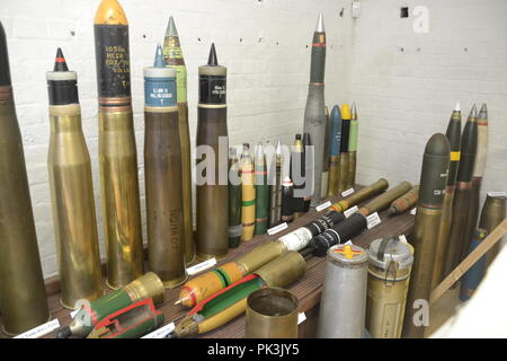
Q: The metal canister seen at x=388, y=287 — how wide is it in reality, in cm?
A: 11.2 cm
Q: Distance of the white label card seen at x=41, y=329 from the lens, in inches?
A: 57.9 in
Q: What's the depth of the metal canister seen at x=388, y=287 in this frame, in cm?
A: 167.7 cm
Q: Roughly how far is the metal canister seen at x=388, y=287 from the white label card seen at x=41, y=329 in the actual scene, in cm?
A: 94.9 cm
